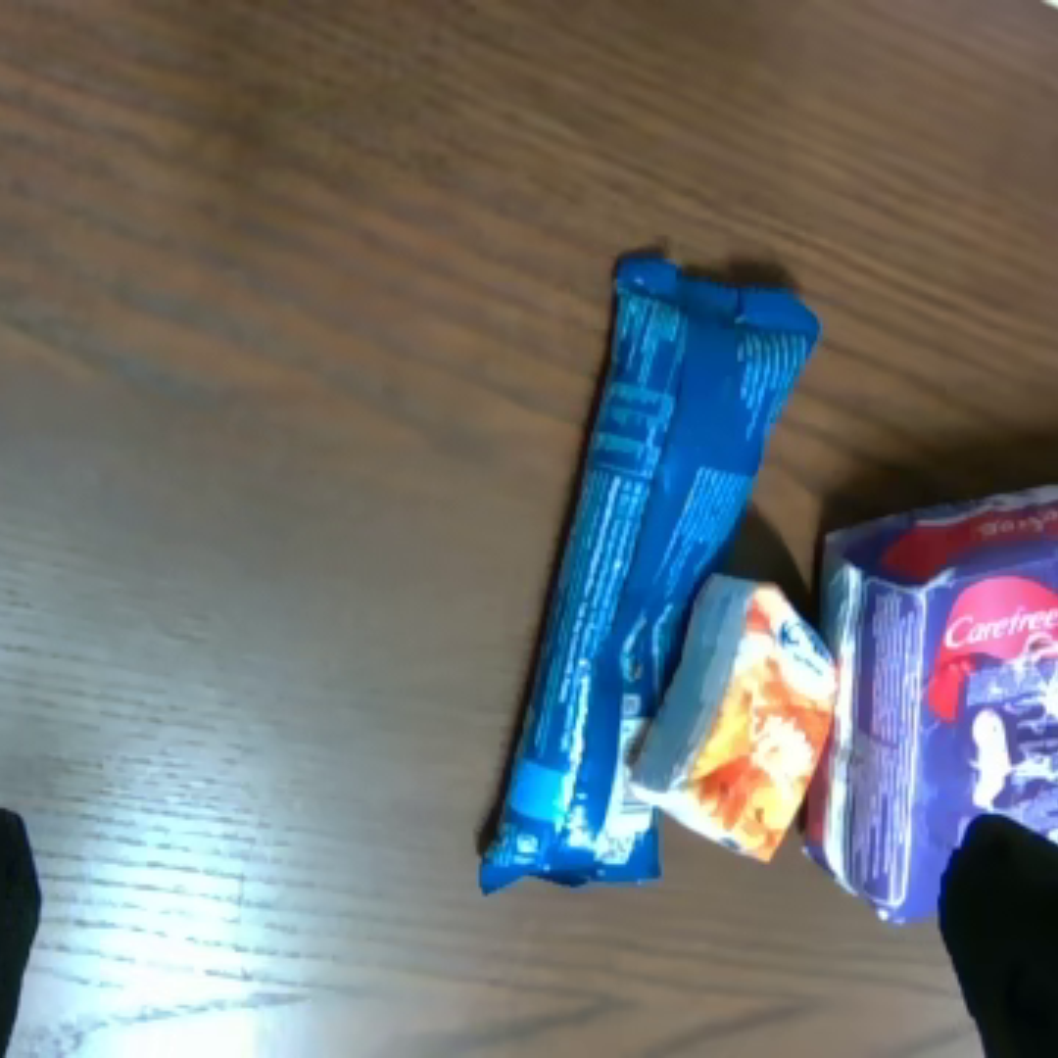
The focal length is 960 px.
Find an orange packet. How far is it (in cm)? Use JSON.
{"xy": [742, 727], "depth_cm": 27.4}
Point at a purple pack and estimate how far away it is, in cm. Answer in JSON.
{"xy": [1024, 692], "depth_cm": 28.6}
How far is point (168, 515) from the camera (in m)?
0.262
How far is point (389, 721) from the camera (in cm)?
29.4
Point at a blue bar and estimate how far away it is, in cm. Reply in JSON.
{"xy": [642, 589], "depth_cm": 28.1}
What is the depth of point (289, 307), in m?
0.258
